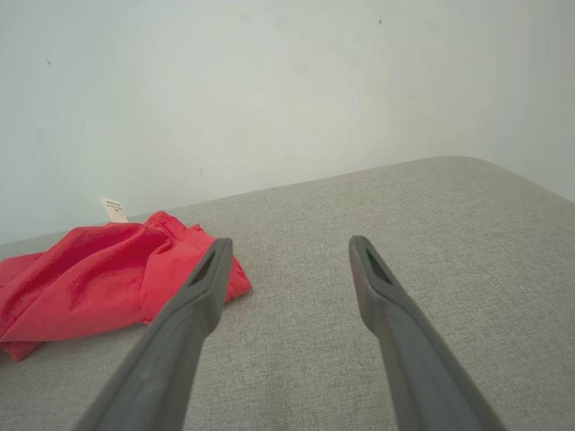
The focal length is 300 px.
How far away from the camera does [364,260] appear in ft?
0.310

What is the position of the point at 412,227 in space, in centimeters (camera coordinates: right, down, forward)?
(12.7, 1.2, 29.1)

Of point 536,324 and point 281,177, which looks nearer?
point 536,324

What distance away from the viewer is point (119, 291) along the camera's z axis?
22.8 centimetres

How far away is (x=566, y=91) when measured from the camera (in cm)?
56.5

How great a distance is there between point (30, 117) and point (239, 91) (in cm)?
39.9

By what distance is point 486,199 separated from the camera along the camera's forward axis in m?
0.321

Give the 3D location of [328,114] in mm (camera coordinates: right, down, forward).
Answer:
(81, -196, 582)

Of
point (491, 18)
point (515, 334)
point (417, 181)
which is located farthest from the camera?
point (491, 18)

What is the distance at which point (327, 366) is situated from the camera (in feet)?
0.596

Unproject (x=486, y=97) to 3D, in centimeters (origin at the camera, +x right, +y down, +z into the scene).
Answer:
(39.4, -23.5, 57.1)

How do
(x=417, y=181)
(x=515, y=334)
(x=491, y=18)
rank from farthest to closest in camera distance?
(x=491, y=18), (x=417, y=181), (x=515, y=334)

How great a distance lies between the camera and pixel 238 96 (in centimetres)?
56.7

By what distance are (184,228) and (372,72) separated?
1.472ft

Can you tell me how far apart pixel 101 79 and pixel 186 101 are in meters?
0.150

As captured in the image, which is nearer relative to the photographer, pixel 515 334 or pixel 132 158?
pixel 515 334

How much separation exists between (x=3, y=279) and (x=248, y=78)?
1.522ft

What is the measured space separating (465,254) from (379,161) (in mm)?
406

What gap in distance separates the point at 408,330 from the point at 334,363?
132mm

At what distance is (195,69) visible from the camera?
1.796 ft

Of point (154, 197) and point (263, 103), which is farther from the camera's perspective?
point (154, 197)

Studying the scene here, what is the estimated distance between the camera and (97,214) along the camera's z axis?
0.653 meters

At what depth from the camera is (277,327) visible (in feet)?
0.701
